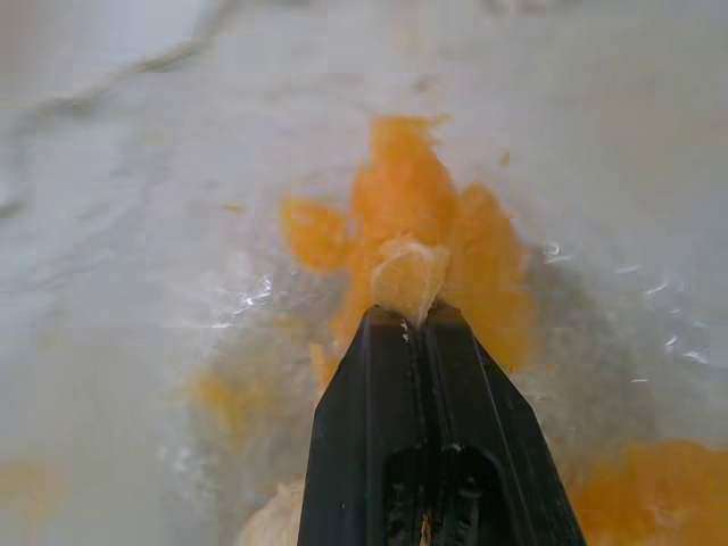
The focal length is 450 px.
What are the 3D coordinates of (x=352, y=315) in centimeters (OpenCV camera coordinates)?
(-0.2, 1.0, 10.2)

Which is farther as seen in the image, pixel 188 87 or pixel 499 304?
pixel 188 87

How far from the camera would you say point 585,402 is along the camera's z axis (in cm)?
10.8

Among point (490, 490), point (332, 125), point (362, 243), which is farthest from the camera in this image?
point (332, 125)

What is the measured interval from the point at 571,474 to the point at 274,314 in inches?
3.25

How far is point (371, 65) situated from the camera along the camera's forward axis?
0.13 m

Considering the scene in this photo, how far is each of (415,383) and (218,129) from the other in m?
0.10

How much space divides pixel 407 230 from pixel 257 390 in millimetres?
63

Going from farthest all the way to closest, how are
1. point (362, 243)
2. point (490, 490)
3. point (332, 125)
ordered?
point (332, 125) > point (362, 243) > point (490, 490)

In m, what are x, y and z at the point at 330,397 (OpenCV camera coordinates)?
(-0.005, 0.020, 0.071)

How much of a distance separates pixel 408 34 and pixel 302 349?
96mm

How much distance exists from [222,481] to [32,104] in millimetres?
134

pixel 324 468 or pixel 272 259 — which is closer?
pixel 324 468

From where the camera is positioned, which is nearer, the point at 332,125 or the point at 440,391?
the point at 440,391

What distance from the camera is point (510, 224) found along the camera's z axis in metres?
0.11

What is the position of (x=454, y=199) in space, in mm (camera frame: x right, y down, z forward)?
(21, -17, 104)

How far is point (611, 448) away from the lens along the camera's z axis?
0.347 ft

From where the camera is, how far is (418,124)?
0.12m

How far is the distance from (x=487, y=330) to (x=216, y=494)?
76mm

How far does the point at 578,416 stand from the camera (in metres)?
0.11

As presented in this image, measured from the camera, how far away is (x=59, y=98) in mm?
143

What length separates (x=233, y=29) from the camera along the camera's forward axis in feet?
0.46

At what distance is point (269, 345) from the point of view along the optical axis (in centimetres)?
12.1
